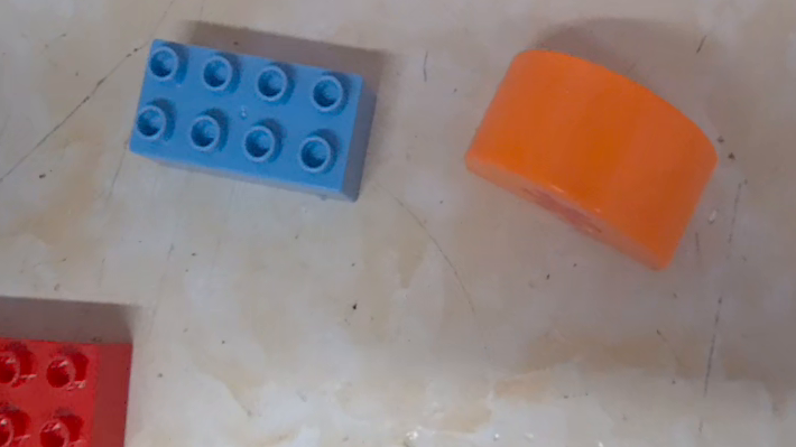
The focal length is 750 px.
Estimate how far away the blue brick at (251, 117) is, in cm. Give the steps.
Actual size ~ 6.8 cm
Opposite edges: (139, 96), (366, 140)
Size in pixels = sqrt((366 - 139)**2 + (140 - 96)**2) = 231 px
Depth = focal length * actual size / size in pixels = 750 * 6.8 / 231 = 22.1 cm
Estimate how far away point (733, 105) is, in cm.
22.2
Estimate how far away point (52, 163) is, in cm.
24.1
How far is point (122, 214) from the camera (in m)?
0.237
